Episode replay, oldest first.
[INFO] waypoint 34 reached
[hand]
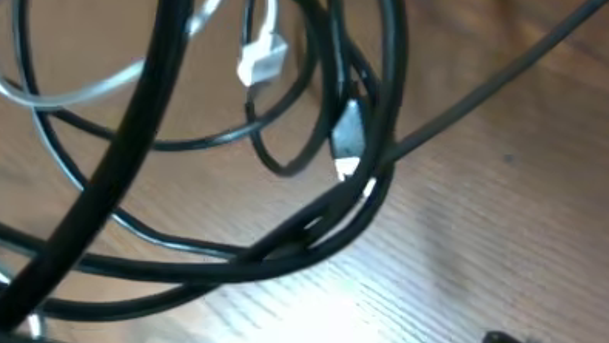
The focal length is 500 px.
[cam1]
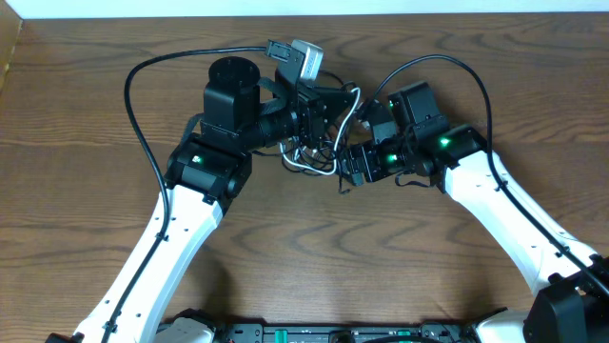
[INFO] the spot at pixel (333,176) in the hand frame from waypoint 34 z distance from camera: 24.3 cm.
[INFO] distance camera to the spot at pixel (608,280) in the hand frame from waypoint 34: 19.8 cm.
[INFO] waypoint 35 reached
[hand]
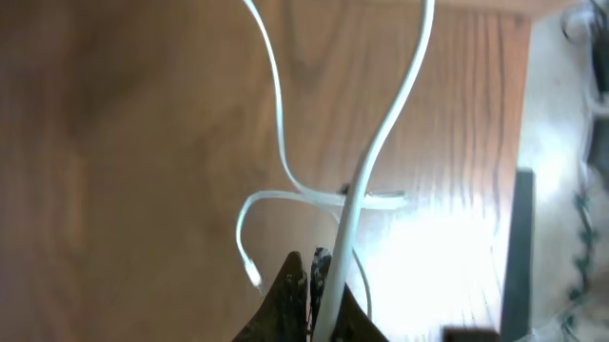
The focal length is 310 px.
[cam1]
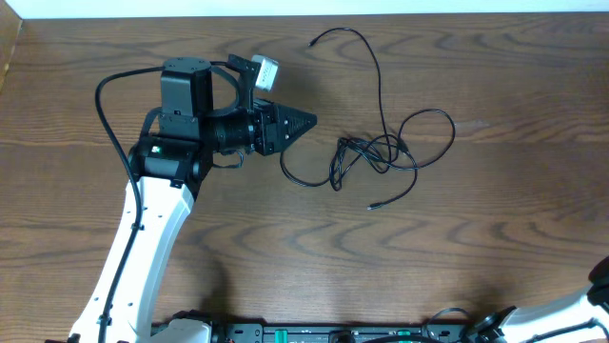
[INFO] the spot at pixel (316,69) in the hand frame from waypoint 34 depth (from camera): 25.0 cm.
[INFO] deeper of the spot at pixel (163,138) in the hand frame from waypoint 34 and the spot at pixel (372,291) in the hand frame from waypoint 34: The spot at pixel (163,138) in the hand frame from waypoint 34.
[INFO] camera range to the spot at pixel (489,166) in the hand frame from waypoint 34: 21.7 cm.
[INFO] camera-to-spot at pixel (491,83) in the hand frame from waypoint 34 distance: 21.9 cm.
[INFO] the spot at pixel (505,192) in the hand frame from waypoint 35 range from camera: 34.0 cm.
